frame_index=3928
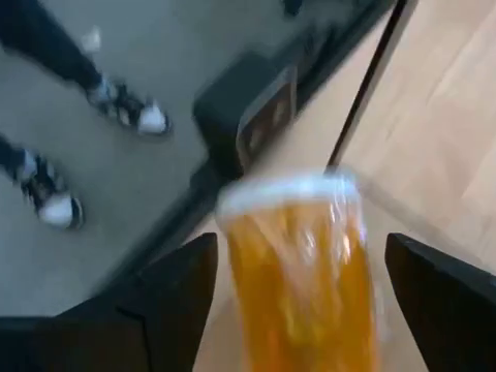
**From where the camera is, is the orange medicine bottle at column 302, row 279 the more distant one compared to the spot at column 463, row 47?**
no

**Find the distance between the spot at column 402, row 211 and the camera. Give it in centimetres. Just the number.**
17.3

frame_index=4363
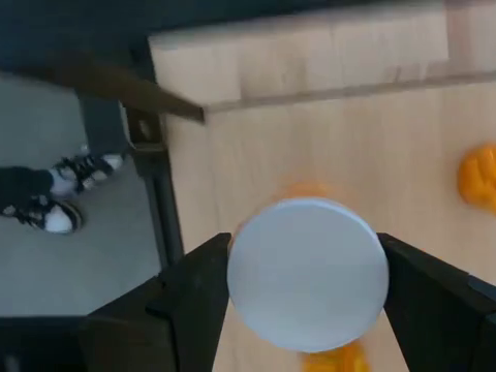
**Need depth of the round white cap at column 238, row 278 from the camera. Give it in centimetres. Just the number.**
9.2

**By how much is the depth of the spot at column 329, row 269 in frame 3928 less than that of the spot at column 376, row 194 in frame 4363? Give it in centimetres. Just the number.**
8.9

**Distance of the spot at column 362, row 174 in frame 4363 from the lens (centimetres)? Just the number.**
17.7

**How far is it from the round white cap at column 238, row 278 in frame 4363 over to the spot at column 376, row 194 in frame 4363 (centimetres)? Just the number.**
11.5

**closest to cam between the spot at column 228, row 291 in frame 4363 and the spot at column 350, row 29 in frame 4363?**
spot at column 228, row 291 in frame 4363

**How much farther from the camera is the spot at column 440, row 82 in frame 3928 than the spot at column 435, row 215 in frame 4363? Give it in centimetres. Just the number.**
2.7

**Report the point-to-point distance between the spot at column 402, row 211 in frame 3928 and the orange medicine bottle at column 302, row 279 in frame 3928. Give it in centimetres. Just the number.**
10.9

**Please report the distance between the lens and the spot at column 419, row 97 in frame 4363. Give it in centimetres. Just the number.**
16.8

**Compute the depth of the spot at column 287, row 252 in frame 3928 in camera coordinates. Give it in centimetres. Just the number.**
9.0

